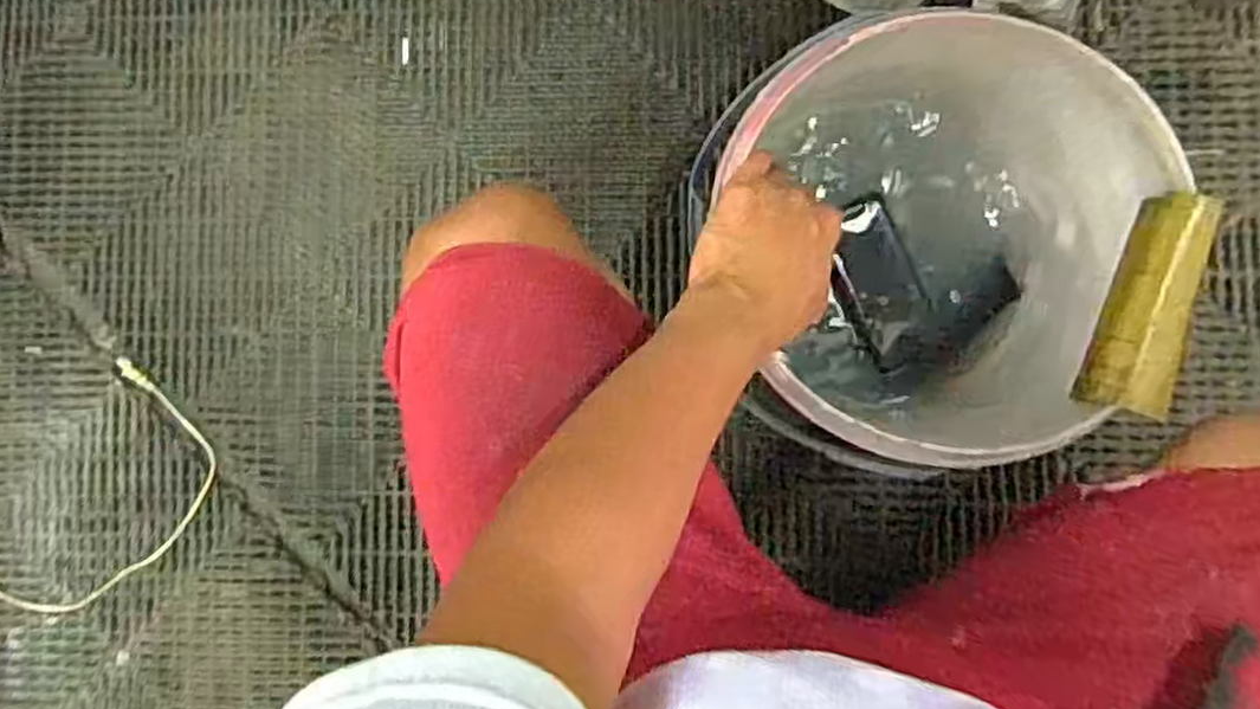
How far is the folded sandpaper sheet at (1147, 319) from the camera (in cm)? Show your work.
Opposite edges: (1183, 191), (1122, 412)
Physical span: about 14.7 cm
Apparent span = sqrt((1183 - 1122)^2 + (412 - 191)^2) = 229 px
Focal length: about 850 px
Depth = focal length * physical span / apparent span = 850 * 14.7 / 229 = 54.6 cm
